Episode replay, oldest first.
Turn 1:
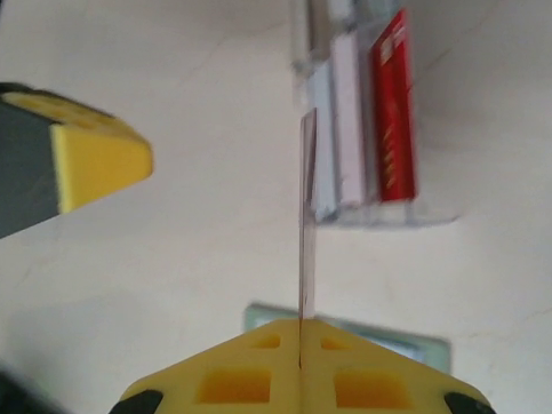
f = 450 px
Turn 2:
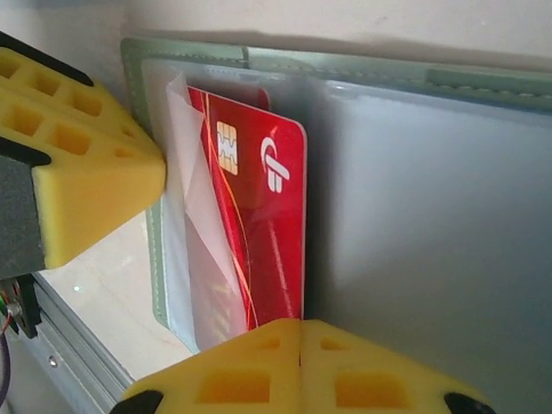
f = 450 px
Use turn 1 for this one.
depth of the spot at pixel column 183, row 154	16.3 inches
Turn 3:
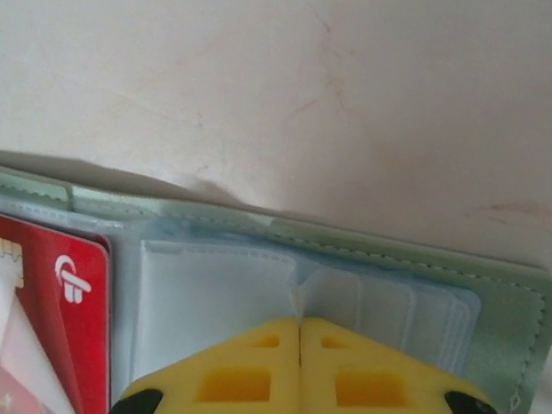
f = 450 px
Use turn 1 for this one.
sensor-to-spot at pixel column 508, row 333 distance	10.5 inches
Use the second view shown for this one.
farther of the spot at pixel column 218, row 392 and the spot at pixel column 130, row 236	The spot at pixel column 130, row 236
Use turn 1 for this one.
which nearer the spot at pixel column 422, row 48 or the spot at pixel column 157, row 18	The spot at pixel column 422, row 48
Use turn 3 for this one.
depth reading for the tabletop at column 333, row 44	3.1 inches
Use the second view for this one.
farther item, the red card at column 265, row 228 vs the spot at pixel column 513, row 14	The red card at column 265, row 228
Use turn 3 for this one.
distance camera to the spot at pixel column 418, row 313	3.6 inches
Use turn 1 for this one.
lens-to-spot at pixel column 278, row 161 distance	14.0 inches
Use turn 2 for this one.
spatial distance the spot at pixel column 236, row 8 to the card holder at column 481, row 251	3.0 inches
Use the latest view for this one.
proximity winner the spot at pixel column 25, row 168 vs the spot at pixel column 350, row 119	The spot at pixel column 350, row 119
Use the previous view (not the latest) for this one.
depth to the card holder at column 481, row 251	3.2 inches
